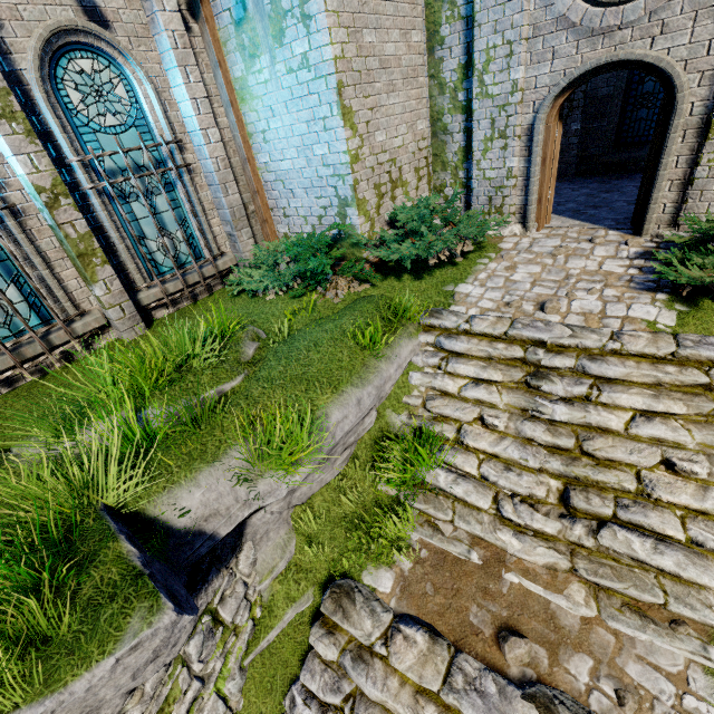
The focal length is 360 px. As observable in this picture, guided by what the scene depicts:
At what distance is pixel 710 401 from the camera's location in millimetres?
4363

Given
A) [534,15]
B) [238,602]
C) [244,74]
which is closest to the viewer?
[238,602]

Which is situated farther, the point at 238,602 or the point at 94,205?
the point at 94,205

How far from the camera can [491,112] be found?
23.6ft

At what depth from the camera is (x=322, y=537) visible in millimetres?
5254

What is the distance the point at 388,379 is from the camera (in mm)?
5531

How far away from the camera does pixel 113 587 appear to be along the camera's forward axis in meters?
2.78

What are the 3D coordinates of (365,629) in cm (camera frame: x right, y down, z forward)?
(10, 329, 430)

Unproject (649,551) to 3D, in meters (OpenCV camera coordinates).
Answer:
(3.25, 2.16, 3.96)

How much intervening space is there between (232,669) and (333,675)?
4.14 ft

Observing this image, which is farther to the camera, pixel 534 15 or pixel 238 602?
pixel 534 15

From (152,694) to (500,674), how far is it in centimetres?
360

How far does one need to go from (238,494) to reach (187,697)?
7.25ft

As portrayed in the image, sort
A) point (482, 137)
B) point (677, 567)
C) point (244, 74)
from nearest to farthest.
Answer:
point (677, 567)
point (244, 74)
point (482, 137)

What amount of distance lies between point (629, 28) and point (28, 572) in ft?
32.8

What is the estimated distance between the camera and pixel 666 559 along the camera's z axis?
12.8 ft

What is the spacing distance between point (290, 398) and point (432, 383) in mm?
2389

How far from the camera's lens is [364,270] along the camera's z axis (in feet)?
25.1

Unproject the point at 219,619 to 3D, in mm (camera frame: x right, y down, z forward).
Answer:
(-1701, 3243, 4406)

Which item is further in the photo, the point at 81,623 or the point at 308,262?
the point at 308,262

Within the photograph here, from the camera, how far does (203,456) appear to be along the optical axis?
407cm

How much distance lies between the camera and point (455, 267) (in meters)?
7.49

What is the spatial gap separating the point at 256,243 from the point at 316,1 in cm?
471
